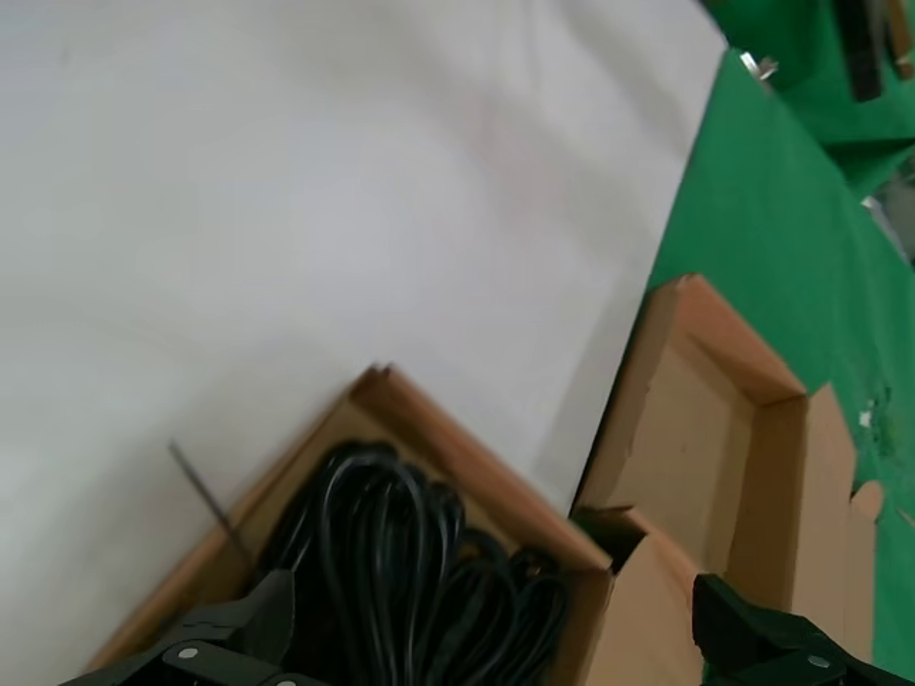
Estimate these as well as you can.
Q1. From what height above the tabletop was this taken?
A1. It's 0.298 m up.

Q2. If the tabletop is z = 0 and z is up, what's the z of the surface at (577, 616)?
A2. It's 0.038 m up.

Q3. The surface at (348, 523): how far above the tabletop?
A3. It's 0.022 m up.

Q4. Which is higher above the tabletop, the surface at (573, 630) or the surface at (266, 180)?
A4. It's the surface at (573, 630).

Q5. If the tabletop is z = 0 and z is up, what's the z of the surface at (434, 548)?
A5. Its height is 0.041 m.

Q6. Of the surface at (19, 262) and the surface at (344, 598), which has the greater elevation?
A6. The surface at (344, 598) is higher.

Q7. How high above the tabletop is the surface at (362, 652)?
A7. It's 0.036 m up.

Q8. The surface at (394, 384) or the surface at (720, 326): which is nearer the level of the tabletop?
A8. The surface at (720, 326) is lower.

